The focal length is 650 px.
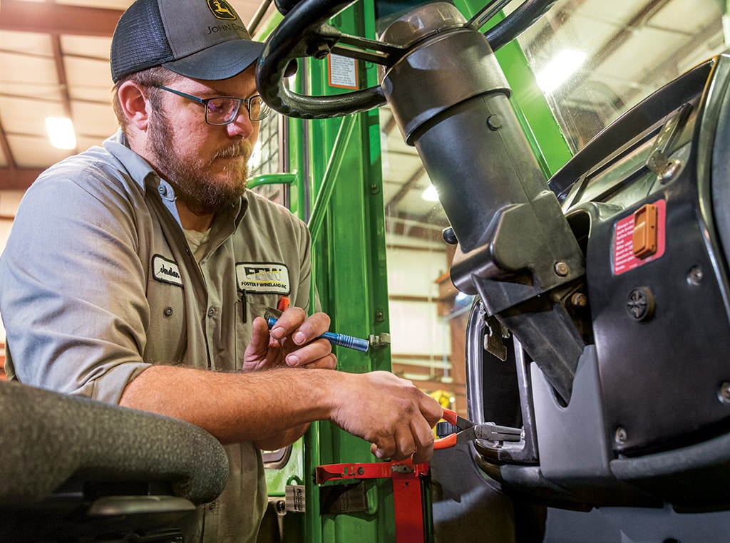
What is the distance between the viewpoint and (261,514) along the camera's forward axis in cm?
153

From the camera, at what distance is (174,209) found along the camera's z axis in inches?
56.1

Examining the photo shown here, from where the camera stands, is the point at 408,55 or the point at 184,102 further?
the point at 184,102

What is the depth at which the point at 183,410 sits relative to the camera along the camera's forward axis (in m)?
1.01

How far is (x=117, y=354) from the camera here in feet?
3.42

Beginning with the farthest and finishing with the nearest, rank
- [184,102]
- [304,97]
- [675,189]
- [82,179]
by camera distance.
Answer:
[184,102] > [82,179] > [304,97] > [675,189]

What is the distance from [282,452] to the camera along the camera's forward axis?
76.0 inches

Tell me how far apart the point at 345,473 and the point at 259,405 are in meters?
0.56

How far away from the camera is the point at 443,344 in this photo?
8.50 feet

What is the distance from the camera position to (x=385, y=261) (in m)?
1.84

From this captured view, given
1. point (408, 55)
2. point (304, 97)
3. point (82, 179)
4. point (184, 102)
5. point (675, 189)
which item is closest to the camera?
point (675, 189)

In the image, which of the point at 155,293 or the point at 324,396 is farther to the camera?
the point at 155,293

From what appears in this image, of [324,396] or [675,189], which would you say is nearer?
[675,189]

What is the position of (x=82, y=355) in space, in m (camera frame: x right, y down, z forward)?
(-0.45, 0.13, 1.02)

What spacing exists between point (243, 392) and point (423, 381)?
1820mm

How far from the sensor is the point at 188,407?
1014 mm

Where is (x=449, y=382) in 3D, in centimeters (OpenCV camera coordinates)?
(41, 53, 310)

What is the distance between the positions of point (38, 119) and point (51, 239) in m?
8.12

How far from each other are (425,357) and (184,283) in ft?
5.49

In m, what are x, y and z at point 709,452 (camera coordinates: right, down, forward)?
(0.32, 0.17, 0.61)

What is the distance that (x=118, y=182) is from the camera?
1.37 m

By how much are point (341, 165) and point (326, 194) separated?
95mm

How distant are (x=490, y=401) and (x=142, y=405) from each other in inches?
23.1
